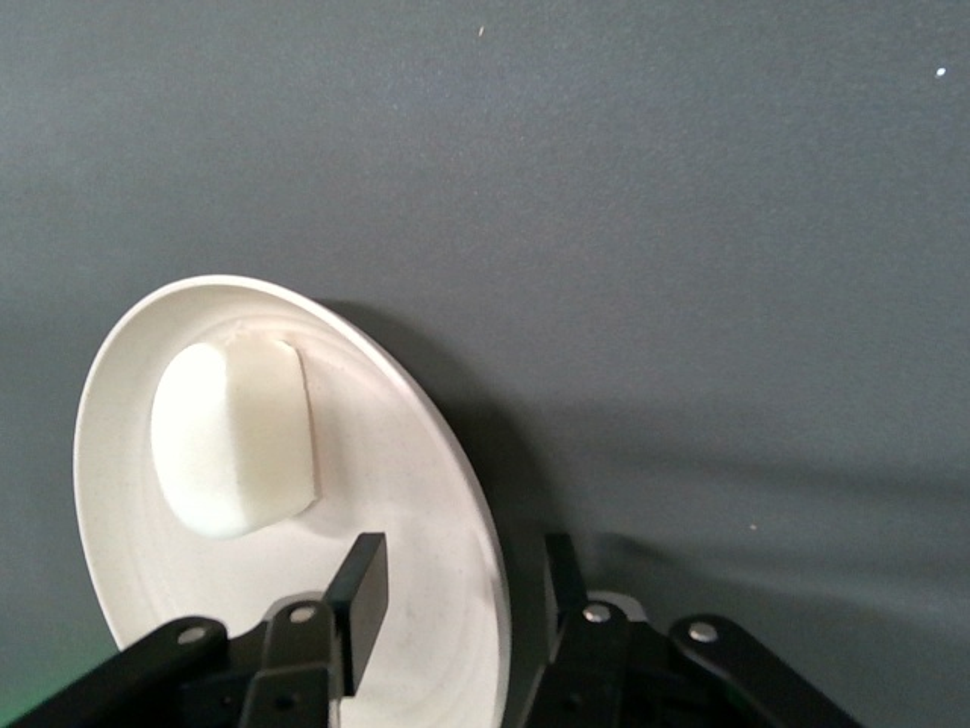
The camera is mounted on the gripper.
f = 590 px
(1) Which vertical edge of the picture, right or left, is furthest from the bun at 231,440?
Solution: right
(2) Suppose the bun at 231,440 gets flicked horizontally so it crosses the whole picture before leaving. Does it go left or right?
Solution: right
